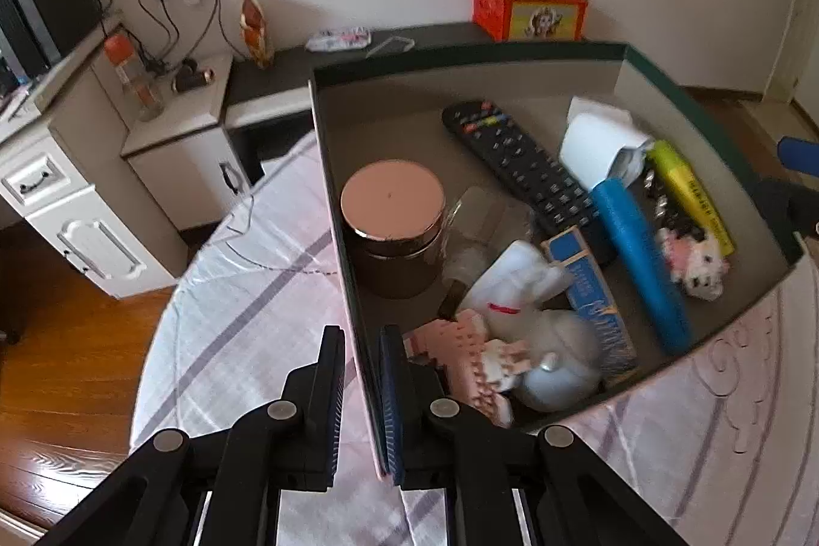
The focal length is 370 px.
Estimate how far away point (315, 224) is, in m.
0.221
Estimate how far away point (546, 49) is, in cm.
23.3
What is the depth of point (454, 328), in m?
0.134
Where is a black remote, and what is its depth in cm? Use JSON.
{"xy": [518, 161], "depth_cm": 20.8}
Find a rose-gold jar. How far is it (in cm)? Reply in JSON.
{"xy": [394, 202], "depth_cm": 15.4}
